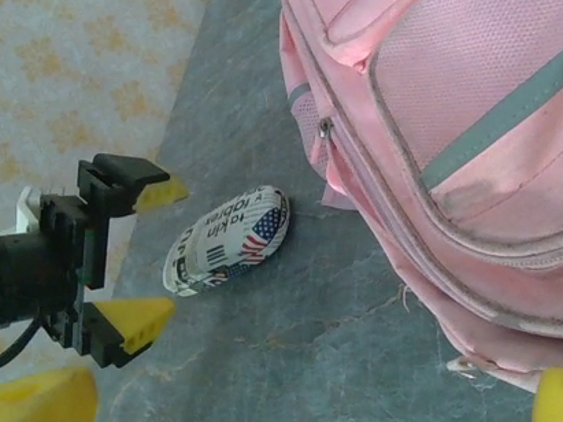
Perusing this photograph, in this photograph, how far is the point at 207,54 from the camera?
67.8 cm

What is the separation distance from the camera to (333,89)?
30.9cm

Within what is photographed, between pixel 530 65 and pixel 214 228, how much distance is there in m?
0.30

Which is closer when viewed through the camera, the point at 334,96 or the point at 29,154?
the point at 334,96

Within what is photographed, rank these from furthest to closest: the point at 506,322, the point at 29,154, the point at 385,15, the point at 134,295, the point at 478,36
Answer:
the point at 29,154
the point at 134,295
the point at 385,15
the point at 478,36
the point at 506,322

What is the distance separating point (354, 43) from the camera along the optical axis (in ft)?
0.92

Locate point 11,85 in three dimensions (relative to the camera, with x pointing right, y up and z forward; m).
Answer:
(-0.330, 0.154, 0.669)

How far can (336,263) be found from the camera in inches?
14.76

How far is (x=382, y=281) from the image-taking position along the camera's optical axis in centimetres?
33.7

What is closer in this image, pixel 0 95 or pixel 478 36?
pixel 478 36

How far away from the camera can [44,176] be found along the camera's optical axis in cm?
69.5

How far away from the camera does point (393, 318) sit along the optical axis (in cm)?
32.1

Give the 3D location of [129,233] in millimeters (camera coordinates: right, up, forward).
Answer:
(-210, -31, 759)

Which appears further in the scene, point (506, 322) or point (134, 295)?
point (134, 295)

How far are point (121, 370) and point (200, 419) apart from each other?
177 millimetres

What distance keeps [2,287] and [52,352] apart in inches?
16.49

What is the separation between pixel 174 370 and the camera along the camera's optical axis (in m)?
0.50

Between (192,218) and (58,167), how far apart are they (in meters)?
0.25

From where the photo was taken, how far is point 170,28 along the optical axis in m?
0.79

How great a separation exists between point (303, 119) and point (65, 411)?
1.001 feet

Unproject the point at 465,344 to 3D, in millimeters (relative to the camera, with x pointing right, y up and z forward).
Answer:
(70, -51, 202)

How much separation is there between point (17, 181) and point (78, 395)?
0.66 meters

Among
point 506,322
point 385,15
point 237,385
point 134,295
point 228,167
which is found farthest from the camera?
point 134,295
